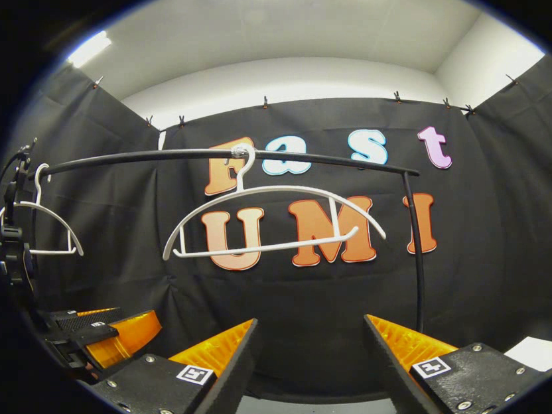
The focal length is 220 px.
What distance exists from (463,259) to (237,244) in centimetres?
115.0

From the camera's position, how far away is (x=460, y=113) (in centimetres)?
82.9

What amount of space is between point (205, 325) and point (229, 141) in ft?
3.821

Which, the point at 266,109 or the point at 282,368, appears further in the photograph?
the point at 266,109

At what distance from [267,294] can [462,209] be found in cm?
108.7

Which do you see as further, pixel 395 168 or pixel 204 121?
pixel 204 121

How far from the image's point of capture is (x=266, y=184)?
1046 millimetres

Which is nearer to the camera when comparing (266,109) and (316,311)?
(316,311)

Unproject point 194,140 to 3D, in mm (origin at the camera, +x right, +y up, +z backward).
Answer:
(-511, 459, -1180)

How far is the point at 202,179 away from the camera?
111.1 cm

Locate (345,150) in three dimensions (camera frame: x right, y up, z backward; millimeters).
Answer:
(332, 316, -962)

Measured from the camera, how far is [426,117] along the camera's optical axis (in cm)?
88.9

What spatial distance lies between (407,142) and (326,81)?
97.1cm

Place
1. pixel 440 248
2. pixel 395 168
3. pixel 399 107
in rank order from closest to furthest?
pixel 395 168, pixel 440 248, pixel 399 107

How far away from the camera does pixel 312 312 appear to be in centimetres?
85.0

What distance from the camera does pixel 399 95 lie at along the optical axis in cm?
99.9

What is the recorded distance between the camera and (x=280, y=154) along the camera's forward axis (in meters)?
0.391

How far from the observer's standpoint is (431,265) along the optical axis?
758 millimetres

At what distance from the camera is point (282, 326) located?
2.856ft

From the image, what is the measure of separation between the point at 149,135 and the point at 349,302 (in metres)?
1.570

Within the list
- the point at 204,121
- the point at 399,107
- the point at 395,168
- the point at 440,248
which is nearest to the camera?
the point at 395,168

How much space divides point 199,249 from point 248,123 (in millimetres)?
839

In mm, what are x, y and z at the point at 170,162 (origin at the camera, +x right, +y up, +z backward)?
(-645, 309, -1156)
